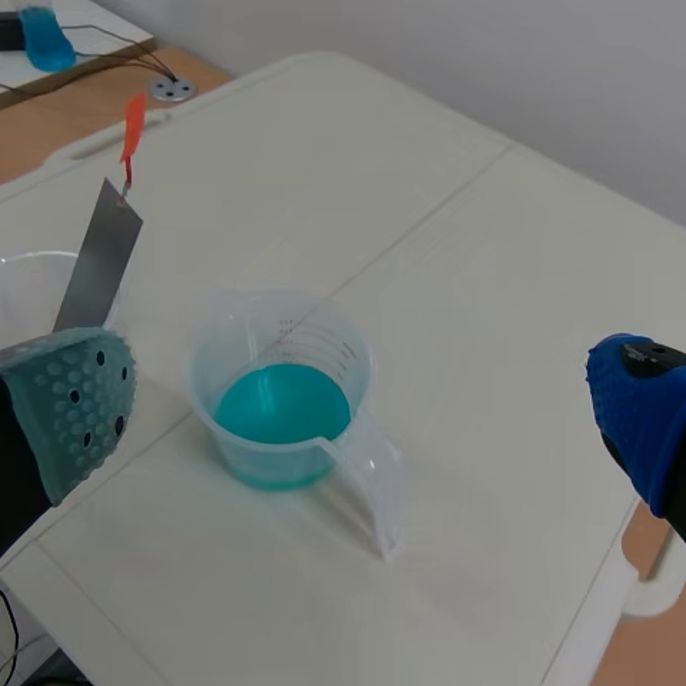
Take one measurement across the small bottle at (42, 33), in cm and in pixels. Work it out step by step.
Actual size ≈ 5.3 cm
Endpoints: (25, 40), (59, 28)
Size in pixels = √((59 − 25)² + (40 − 28)²) = 36 px
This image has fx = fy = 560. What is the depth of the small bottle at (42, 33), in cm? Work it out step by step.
Distance from the camera = focal length × actual size ÷ size in pixels = 560 × 5.3 ÷ 36 = 82.4 cm
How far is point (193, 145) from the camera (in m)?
0.507
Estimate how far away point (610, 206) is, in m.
0.539
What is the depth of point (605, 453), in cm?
37.7
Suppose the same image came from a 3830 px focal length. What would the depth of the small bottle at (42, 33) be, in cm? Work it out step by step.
Distance from the camera = focal length × actual size ÷ size in pixels = 3830 × 5.3 ÷ 36 = 563.9 cm
